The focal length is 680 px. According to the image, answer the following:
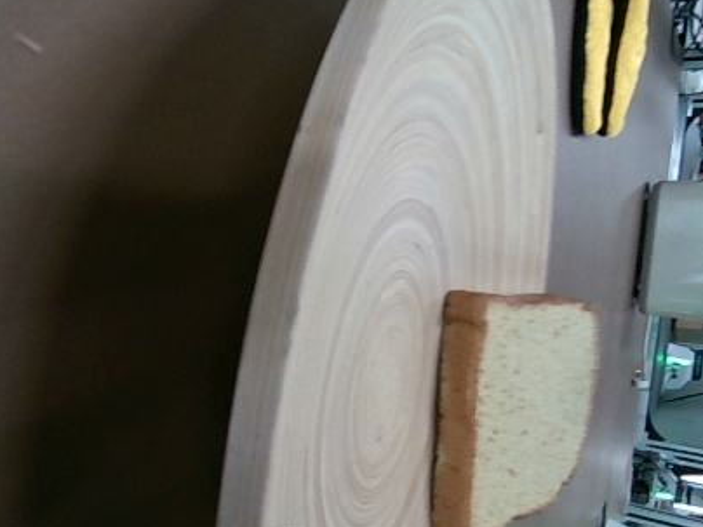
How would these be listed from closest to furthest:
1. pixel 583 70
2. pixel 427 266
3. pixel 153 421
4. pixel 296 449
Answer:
pixel 153 421, pixel 296 449, pixel 427 266, pixel 583 70

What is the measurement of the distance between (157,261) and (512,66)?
0.175 meters

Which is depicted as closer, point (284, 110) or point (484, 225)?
point (284, 110)

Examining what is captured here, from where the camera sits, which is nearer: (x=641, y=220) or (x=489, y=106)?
(x=489, y=106)

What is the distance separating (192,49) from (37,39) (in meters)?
0.045

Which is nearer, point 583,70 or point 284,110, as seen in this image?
point 284,110

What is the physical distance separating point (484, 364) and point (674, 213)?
107.6 cm

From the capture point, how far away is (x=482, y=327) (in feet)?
0.909

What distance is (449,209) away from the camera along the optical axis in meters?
0.266

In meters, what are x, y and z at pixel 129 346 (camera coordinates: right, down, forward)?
(-0.050, 0.019, 0.148)

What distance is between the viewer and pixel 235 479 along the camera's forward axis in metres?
0.107

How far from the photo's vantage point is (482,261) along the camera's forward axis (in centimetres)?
30.8

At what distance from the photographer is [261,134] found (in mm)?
189

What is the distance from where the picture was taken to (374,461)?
0.231 m

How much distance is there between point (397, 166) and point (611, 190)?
704 millimetres

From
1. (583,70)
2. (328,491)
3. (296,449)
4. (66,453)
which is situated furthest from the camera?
(583,70)

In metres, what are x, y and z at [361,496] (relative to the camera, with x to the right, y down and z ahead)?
(0.003, 0.078, 0.222)

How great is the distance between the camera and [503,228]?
319 millimetres

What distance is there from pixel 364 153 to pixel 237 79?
0.041 metres

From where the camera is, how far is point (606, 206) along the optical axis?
0.818m

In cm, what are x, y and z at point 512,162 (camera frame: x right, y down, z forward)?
(7.0, -4.3, 30.4)

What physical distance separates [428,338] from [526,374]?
6.4cm

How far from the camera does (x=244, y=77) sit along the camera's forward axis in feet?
0.591
